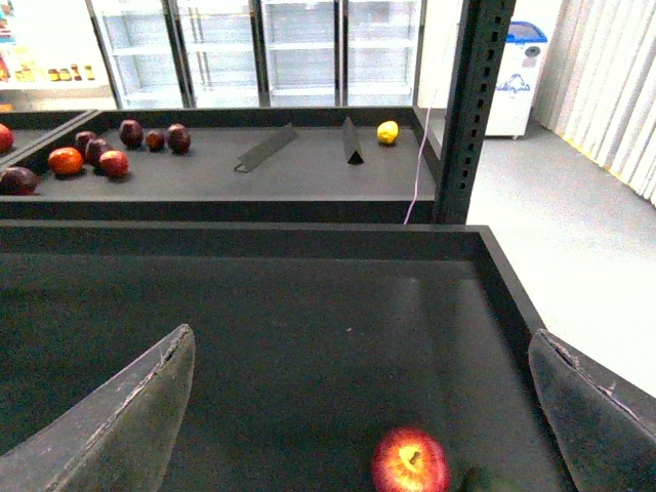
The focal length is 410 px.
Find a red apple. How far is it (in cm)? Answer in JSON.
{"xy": [115, 164], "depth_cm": 114.1}
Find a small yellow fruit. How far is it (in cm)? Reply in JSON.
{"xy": [387, 130], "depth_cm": 133.8}
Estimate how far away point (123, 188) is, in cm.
109.5
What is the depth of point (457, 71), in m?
0.677
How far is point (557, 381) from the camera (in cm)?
8.9
